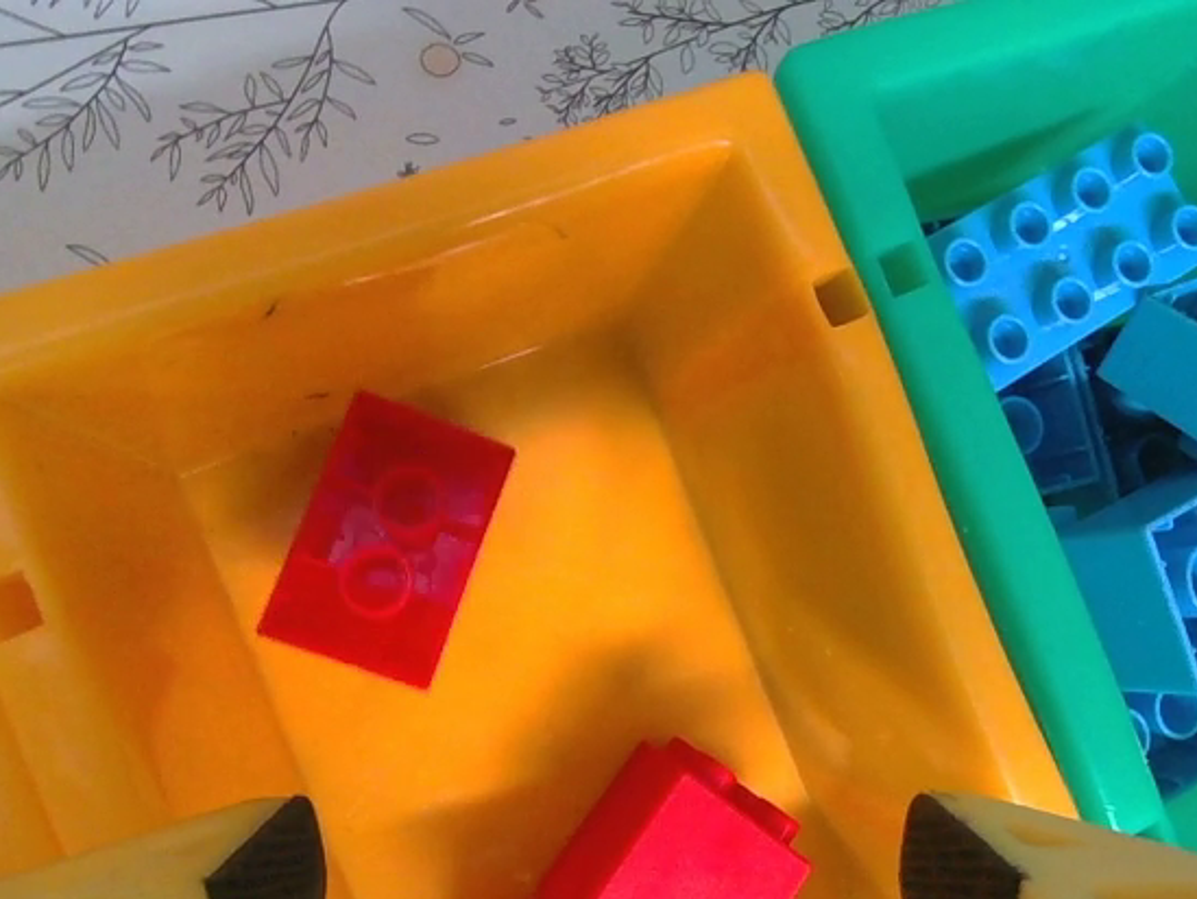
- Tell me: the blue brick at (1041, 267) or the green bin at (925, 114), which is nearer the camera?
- That's the green bin.
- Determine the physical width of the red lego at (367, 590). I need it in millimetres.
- It's about 30 millimetres across.
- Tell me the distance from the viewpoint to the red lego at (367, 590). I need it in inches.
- It's 5.8 inches away.
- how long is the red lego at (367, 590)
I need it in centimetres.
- Roughly 4.5 centimetres at its longest.
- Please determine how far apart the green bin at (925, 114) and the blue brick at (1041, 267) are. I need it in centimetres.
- About 4.6 centimetres apart.
